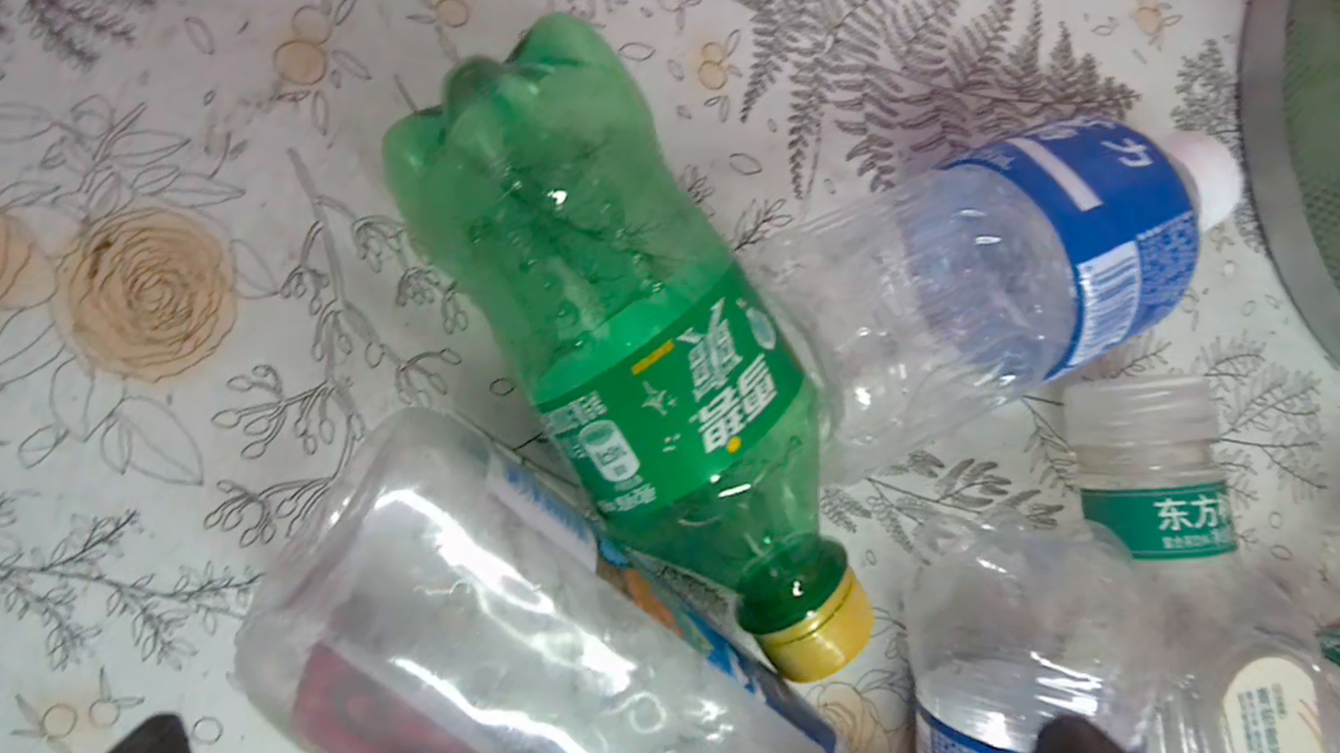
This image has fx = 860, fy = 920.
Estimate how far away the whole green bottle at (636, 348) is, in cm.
19.5
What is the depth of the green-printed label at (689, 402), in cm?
19.1
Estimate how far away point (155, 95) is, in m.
0.21
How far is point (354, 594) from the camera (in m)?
0.17
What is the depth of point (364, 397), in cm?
22.3
